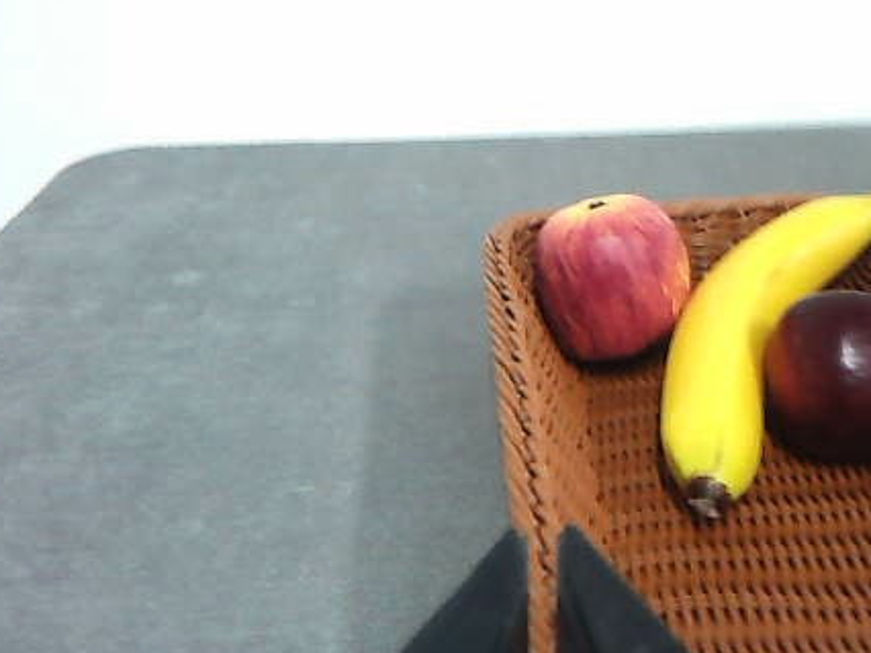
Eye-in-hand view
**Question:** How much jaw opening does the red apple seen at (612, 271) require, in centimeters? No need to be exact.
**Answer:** Around 7 cm.

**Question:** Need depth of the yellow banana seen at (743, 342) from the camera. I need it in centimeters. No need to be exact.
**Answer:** Around 38 cm.

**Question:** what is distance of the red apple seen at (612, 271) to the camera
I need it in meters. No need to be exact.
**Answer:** Around 0.40 m.

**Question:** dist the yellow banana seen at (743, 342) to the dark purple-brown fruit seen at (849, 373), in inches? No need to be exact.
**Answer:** Around 2 in.

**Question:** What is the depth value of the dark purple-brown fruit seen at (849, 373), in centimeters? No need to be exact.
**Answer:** Around 34 cm.

